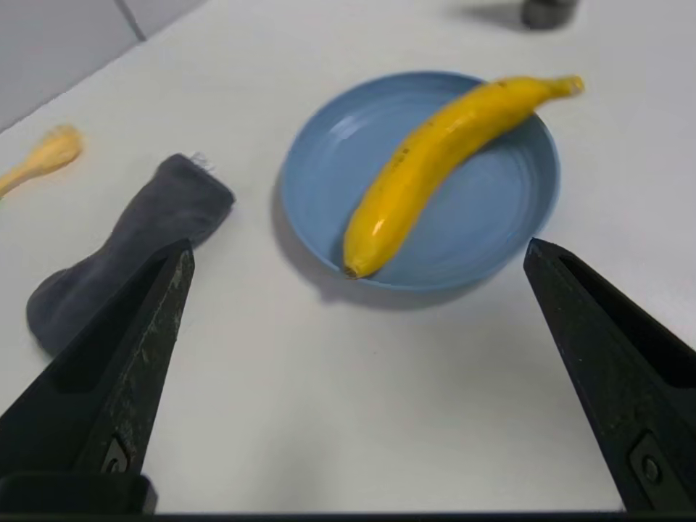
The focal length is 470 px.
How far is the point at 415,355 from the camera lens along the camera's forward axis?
11.81 inches

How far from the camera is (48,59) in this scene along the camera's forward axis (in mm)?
470

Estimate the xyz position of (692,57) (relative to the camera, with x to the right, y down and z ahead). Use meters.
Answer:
(0.269, -0.159, 0.381)

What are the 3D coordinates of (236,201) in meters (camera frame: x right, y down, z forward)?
(-0.091, -0.048, 0.377)

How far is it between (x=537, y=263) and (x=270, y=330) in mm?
231

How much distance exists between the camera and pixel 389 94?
386 millimetres

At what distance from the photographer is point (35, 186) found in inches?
16.60

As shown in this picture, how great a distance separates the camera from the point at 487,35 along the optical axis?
1.394ft

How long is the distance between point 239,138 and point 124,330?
1.143 ft

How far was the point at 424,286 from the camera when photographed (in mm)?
297

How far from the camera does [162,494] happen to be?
0.281 m

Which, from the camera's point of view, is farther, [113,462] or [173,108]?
[173,108]

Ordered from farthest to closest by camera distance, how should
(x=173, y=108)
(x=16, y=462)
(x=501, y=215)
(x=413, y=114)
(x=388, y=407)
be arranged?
(x=173, y=108) → (x=413, y=114) → (x=501, y=215) → (x=388, y=407) → (x=16, y=462)

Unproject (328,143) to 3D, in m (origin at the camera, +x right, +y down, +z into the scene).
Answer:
(-0.016, -0.095, 0.376)

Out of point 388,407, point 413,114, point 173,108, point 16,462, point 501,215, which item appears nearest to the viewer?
point 16,462

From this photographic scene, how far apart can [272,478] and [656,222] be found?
0.298 meters

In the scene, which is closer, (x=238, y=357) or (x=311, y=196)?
(x=238, y=357)

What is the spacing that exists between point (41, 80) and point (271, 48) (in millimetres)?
252

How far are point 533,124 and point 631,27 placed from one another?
0.151 meters

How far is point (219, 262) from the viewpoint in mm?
352

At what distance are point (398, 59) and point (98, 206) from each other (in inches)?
11.76

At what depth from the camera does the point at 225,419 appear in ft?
0.977
